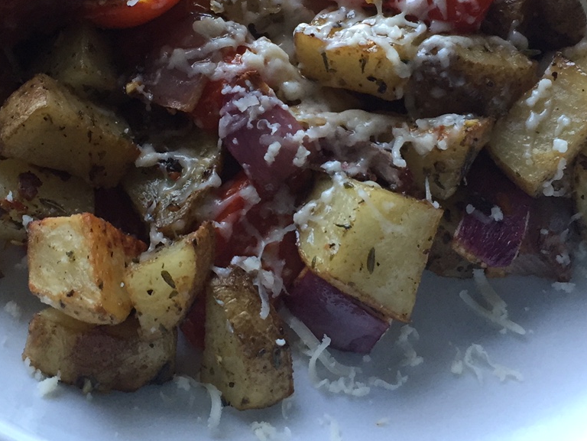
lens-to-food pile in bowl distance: 28.0 cm.
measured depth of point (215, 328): 26.7 cm.
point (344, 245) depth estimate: 26.5 cm.
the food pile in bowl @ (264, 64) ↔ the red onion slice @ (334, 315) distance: 5.3 cm.
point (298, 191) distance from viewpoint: 28.0 cm.
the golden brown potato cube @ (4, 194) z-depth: 27.1 cm.
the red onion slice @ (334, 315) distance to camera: 27.2 cm.
